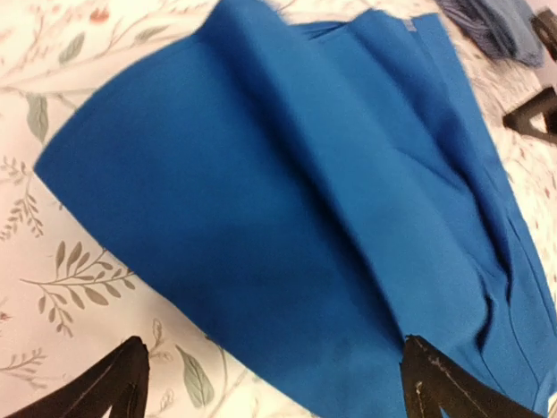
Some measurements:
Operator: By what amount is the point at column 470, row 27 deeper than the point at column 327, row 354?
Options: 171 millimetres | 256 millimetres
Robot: 171 millimetres
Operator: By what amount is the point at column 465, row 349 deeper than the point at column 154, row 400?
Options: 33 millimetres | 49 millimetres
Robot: 49 millimetres
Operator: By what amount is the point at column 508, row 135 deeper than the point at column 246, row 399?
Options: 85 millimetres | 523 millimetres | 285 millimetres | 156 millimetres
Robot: 156 millimetres
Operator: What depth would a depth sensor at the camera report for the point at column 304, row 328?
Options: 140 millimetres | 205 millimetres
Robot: 140 millimetres
